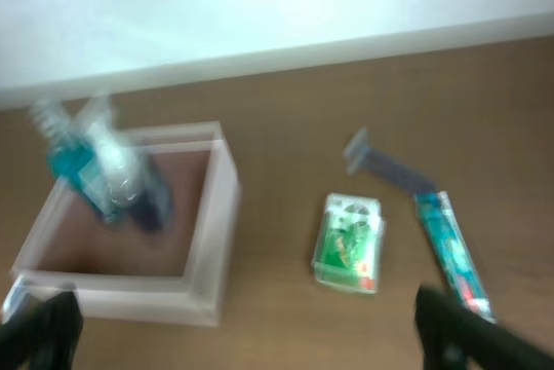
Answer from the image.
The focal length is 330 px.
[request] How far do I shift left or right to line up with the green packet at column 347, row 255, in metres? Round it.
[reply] For the green packet at column 347, row 255: 0.11 m right.
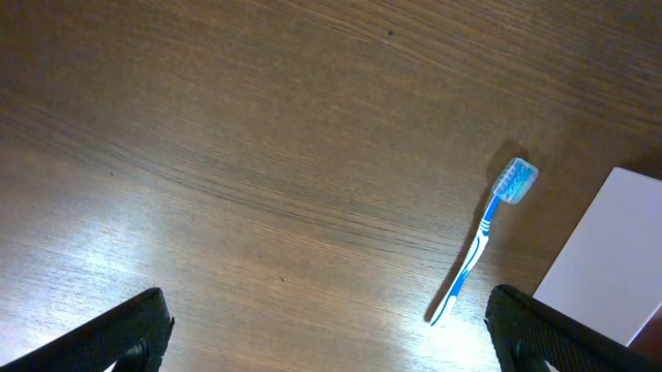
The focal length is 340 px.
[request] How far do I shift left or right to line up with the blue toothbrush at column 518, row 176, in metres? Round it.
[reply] For the blue toothbrush at column 518, row 176: 0.16 m right.
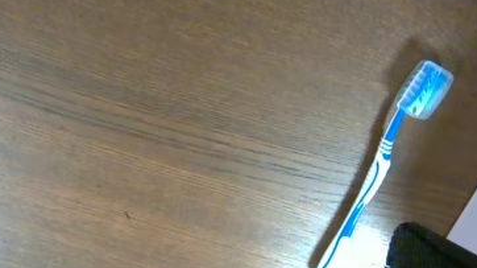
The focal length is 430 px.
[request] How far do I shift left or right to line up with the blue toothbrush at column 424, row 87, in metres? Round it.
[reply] For the blue toothbrush at column 424, row 87: 0.15 m right.
